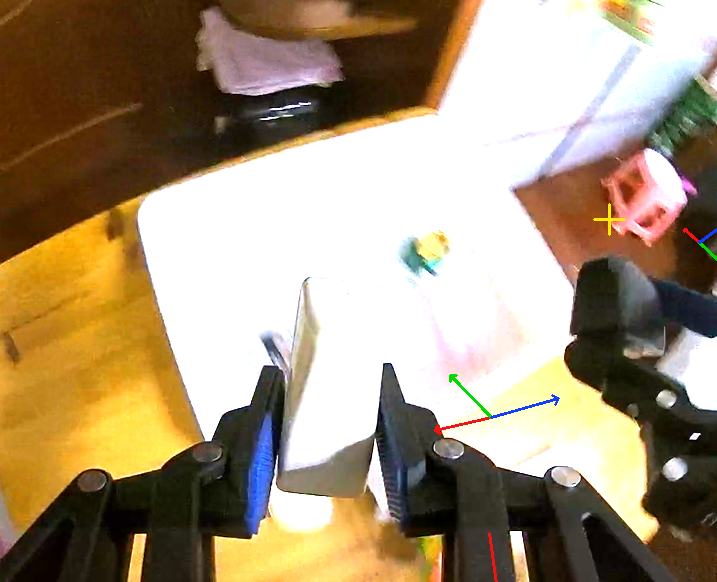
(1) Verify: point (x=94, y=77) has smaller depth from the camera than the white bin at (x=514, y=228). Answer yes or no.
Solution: no
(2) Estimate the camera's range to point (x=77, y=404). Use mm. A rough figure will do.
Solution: Point (x=77, y=404) appears at a camera distance of 279 millimetres.
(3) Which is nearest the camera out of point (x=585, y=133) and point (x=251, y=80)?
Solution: In this photo, of point (x=585, y=133) and point (x=251, y=80), the one closer to the camera is point (x=251, y=80).
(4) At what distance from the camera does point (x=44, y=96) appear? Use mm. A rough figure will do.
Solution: Point (x=44, y=96) appears at a camera distance of 731 millimetres.
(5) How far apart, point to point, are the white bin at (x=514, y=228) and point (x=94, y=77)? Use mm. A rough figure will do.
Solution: The distance from the white bin at (x=514, y=228) to point (x=94, y=77) is 1128 millimetres.
